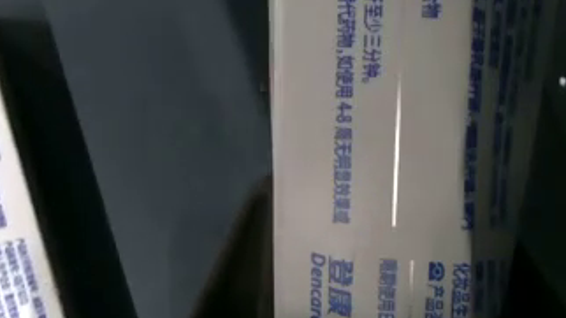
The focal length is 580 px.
**what depth is point <181, 88> at
Give it in centimeters.**
26.8 cm.

**What is the true 3D distance from point <62, 55> to point <11, 62>? Give it in centimeters.**
2.0 cm.

**Along the viewing direction, how far away is point <187, 257>? Give it in centimeters.**
24.2 cm.

**Please report the distance between the lens and point <166, 285>. Give it in centimeters.**
23.6 cm.

